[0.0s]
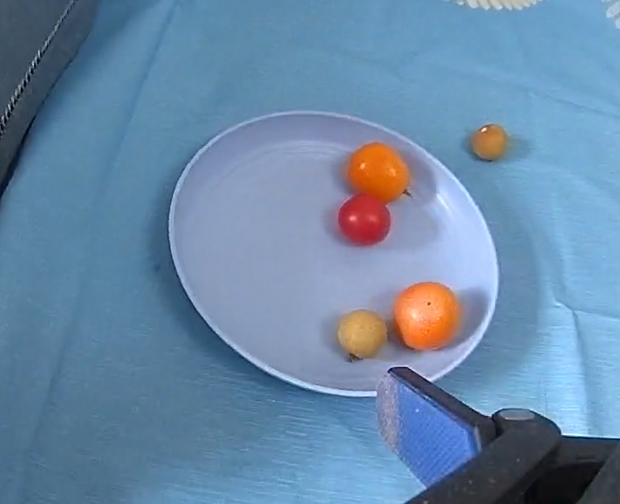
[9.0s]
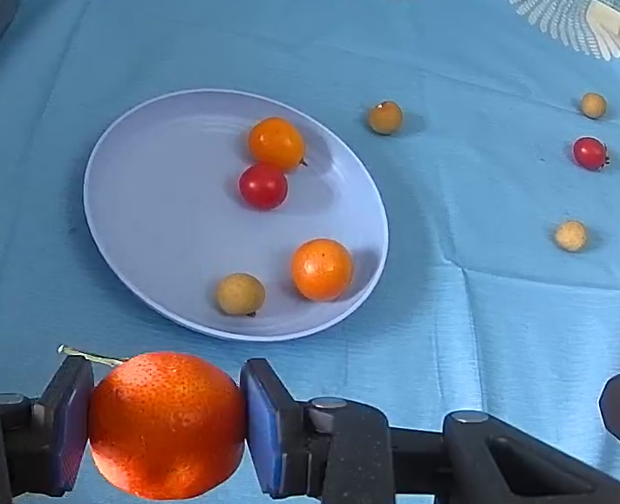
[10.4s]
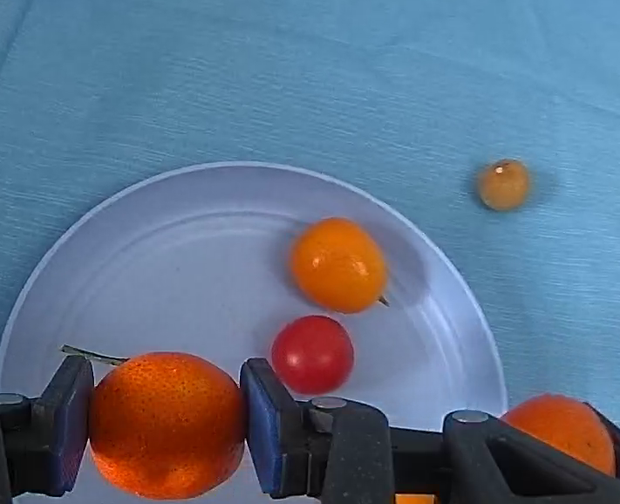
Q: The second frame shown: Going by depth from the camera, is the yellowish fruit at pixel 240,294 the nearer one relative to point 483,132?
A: yes
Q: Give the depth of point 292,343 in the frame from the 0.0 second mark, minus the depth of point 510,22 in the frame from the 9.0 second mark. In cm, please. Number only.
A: -32.0
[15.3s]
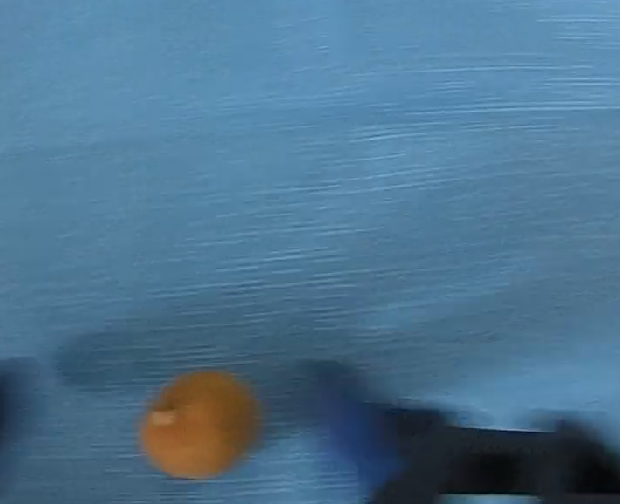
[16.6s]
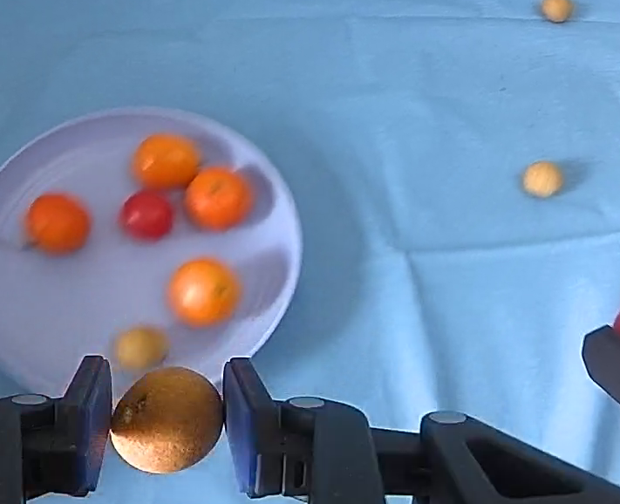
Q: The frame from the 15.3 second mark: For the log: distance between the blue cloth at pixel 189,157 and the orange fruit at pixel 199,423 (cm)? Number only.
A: 7.1
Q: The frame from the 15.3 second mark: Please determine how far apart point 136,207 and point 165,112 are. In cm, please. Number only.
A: 2.9
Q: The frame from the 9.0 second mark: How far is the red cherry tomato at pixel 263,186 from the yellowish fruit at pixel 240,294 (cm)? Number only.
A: 8.0
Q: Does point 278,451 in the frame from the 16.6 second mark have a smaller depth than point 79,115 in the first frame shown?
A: yes
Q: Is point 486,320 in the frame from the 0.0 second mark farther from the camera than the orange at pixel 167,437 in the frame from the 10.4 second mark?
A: yes
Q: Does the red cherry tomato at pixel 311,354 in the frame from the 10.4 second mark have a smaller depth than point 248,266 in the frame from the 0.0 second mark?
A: yes
